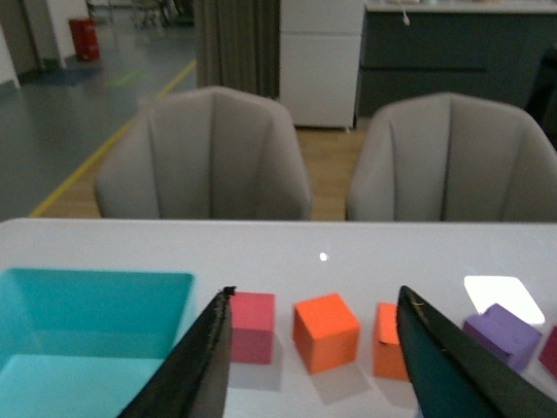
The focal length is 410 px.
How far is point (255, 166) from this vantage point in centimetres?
90.9

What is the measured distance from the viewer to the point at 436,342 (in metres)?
0.080

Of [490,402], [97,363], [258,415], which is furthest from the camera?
[97,363]

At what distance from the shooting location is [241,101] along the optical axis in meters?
0.932

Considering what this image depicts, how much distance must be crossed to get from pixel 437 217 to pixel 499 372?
93.1cm

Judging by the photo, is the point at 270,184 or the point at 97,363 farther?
the point at 270,184

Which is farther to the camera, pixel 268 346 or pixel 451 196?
pixel 451 196

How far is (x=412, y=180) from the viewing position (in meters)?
0.915

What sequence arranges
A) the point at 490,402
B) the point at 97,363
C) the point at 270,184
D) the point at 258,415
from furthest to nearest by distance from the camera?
the point at 270,184, the point at 97,363, the point at 258,415, the point at 490,402

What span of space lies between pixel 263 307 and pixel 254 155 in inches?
18.58

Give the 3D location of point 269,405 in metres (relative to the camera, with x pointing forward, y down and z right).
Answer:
(0.460, 0.218, -0.010)

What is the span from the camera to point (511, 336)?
0.464 metres

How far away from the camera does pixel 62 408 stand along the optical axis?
0.452 metres

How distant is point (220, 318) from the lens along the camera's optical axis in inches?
3.39

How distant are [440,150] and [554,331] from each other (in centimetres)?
51.5

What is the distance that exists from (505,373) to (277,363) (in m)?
0.466

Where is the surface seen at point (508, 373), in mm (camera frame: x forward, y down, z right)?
(72, 28, 39)

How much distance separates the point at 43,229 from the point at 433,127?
0.841m

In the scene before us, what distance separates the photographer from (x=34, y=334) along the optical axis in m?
0.525

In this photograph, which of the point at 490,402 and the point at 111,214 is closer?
the point at 490,402

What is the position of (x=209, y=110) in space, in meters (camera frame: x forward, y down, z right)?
(0.941, -0.227, -0.160)

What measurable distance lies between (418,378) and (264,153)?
2.717 ft

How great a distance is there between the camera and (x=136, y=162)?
93.3 centimetres
